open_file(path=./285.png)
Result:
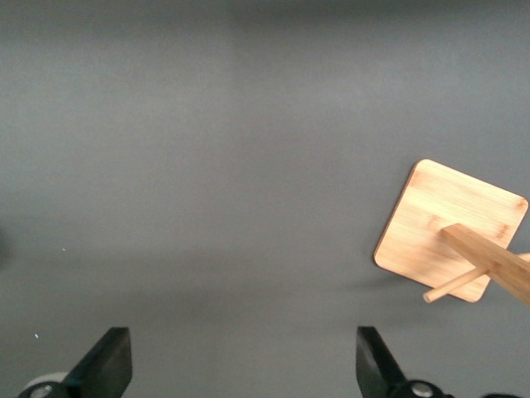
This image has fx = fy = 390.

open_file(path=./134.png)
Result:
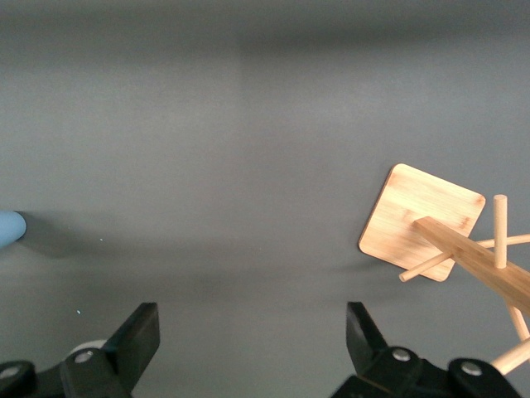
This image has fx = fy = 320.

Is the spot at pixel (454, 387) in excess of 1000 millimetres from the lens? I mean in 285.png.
nope
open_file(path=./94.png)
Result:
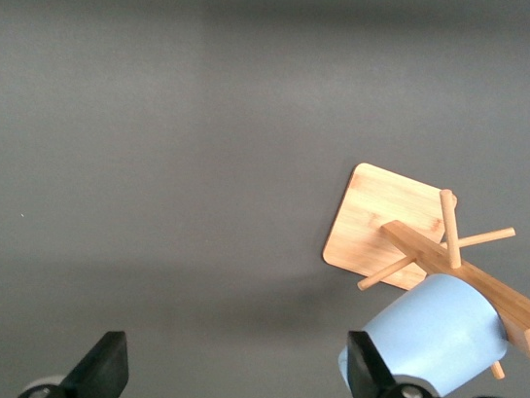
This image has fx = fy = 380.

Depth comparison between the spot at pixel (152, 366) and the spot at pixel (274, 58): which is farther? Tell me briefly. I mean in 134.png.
The spot at pixel (152, 366).
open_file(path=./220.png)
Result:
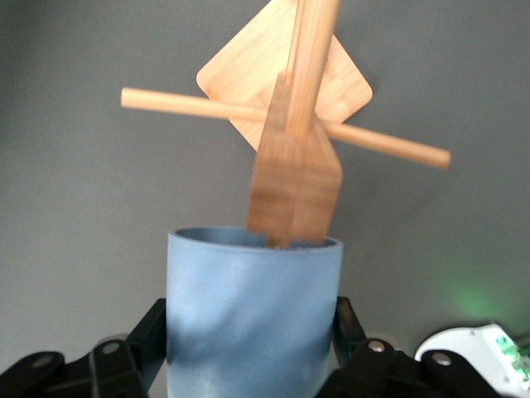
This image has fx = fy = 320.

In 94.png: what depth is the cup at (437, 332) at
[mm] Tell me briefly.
The cup at (437, 332) sits about 264 millimetres away.
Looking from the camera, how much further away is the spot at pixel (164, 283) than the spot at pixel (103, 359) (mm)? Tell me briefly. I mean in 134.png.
491 millimetres farther.
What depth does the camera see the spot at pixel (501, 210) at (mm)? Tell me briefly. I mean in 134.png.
Somewhere near 293 millimetres.
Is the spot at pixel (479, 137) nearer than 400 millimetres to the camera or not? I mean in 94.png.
nope
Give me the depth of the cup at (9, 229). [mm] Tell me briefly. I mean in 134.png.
Approximately 547 millimetres.
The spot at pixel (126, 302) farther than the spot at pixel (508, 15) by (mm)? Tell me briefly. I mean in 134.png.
I'd say 117 millimetres.
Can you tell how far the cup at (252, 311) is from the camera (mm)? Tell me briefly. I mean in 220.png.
The depth is 105 millimetres.
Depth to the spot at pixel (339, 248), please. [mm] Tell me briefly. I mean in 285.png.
Maybe 558 millimetres.
